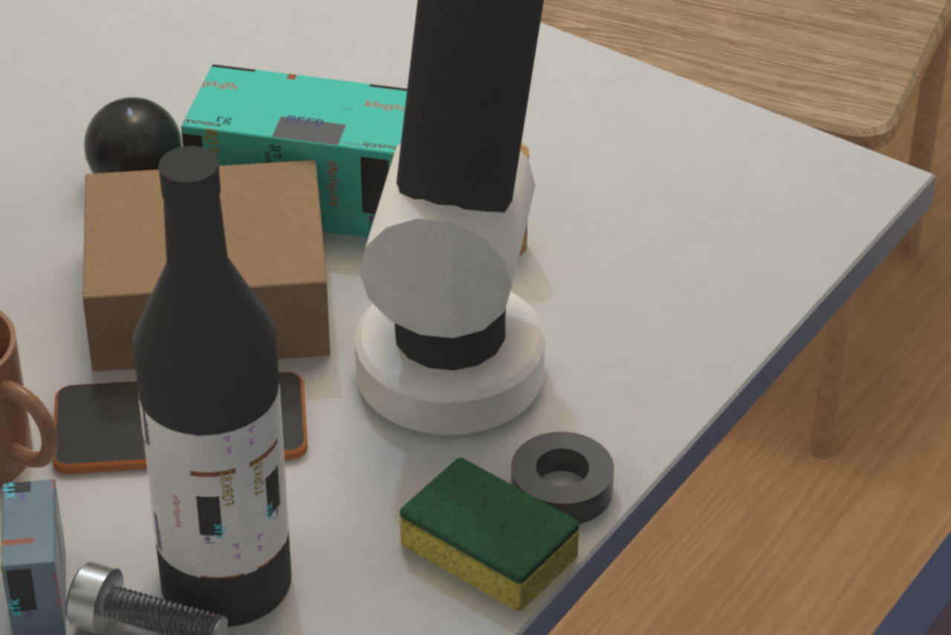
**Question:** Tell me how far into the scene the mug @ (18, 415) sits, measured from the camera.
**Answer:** 1.49 metres

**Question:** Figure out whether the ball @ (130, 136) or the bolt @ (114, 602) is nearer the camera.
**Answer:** The bolt

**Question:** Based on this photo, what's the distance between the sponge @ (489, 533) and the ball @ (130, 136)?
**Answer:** 0.42 metres

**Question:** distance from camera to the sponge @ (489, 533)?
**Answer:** 1.43 metres

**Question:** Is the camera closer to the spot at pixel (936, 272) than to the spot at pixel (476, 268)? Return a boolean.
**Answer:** False

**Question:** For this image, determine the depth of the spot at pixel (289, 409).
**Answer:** 1.54 metres

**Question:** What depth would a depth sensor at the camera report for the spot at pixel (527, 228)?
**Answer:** 1.69 metres

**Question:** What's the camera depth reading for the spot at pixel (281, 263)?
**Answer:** 1.56 metres

